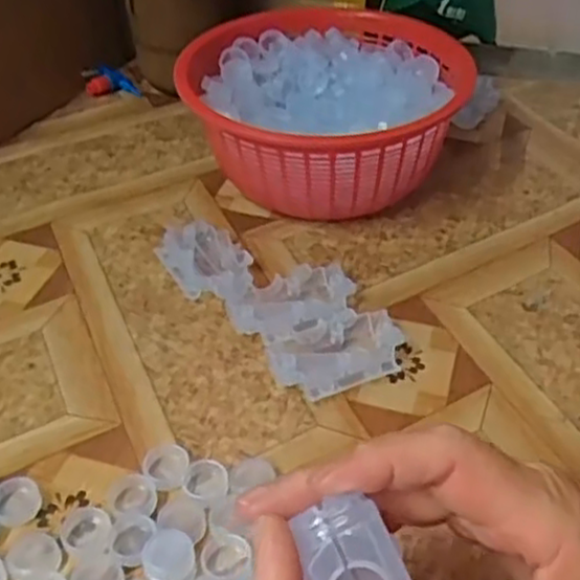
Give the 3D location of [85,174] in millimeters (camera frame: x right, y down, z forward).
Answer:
(-143, -81, 555)

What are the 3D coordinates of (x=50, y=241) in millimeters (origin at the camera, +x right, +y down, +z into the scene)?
(-147, -30, 492)

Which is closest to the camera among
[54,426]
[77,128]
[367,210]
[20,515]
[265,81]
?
[20,515]

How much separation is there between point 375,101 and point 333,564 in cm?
36.3

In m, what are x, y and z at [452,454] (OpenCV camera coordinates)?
(0.049, 0.049, 0.231)

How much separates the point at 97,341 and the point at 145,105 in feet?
0.90

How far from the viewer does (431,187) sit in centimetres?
52.9

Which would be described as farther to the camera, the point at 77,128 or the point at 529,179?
the point at 77,128

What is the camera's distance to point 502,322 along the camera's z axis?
1.394ft

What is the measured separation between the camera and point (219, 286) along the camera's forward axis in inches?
17.33

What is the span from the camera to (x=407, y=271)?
0.46 m

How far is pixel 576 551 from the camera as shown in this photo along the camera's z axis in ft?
0.77

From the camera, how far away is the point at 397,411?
382 mm

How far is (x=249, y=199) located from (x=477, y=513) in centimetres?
32.4

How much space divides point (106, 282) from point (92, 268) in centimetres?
1.6

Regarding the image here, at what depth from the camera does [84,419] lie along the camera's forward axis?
0.38 meters

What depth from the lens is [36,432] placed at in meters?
0.38

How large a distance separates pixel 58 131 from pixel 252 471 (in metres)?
0.36

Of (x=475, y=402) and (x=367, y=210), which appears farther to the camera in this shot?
(x=367, y=210)

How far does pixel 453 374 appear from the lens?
0.40m

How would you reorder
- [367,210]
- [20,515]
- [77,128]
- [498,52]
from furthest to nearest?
[498,52]
[77,128]
[367,210]
[20,515]

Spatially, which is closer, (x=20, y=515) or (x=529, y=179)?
(x=20, y=515)

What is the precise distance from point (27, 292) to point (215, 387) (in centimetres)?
13.6
